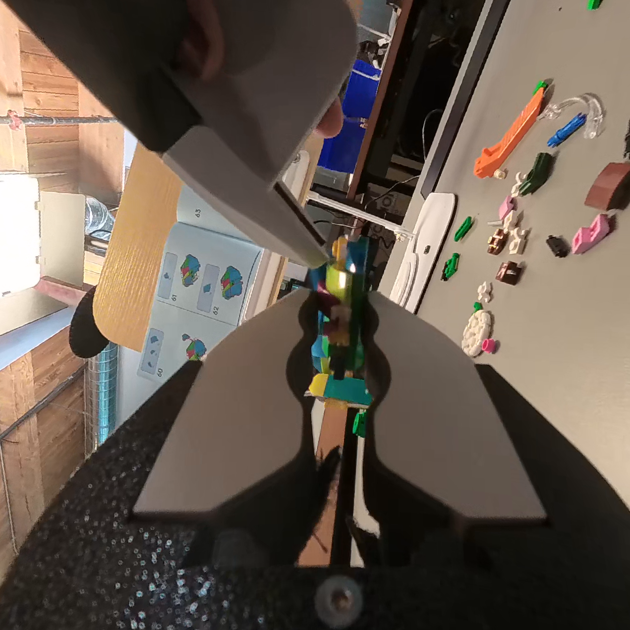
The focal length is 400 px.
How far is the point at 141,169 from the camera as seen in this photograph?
1.692 feet

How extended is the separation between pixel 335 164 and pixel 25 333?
83.94 inches

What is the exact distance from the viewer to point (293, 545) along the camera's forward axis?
0.203m

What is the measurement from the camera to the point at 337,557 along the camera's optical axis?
1.233ft

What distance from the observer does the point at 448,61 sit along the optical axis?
1.500 meters

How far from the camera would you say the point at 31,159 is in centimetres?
342.6

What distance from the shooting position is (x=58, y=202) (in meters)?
0.734

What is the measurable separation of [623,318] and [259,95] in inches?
5.08

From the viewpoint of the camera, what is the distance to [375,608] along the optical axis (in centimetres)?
4.8

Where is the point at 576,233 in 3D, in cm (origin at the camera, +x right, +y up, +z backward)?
(11.1, 3.4, -16.4)

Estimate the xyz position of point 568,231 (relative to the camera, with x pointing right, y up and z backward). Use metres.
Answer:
(0.113, 0.036, -0.171)

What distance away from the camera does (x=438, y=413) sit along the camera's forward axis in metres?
0.080

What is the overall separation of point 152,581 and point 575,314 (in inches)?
6.26

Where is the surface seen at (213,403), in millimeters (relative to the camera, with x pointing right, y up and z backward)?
(-21, -19, -84)

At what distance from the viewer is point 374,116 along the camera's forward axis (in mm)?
1565

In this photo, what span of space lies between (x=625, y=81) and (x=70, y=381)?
17.210ft
